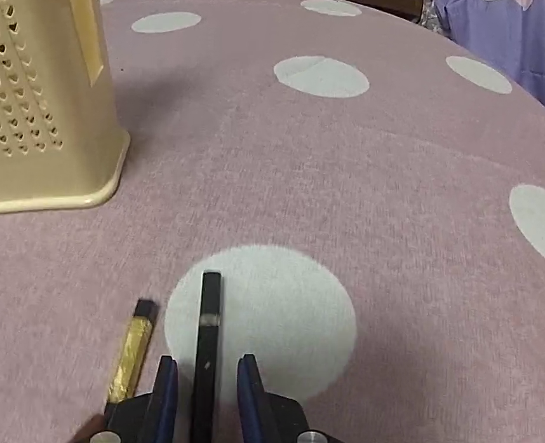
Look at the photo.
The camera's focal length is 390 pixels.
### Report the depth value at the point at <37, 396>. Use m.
0.110m.

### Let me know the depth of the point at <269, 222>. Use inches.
6.8in, roughly.

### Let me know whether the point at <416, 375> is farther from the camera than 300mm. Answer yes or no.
no

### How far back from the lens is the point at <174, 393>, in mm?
I'd say 100mm.

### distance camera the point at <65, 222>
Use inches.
Looks like 6.5in.

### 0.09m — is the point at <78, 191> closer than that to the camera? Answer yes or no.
no

